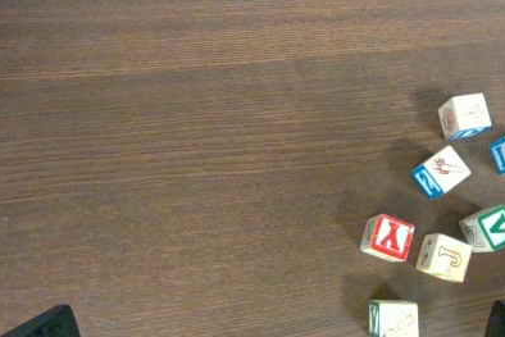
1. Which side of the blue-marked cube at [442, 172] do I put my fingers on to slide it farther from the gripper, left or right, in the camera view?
left
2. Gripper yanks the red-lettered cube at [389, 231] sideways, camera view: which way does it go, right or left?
left
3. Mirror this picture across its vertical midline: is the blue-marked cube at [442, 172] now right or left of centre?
left
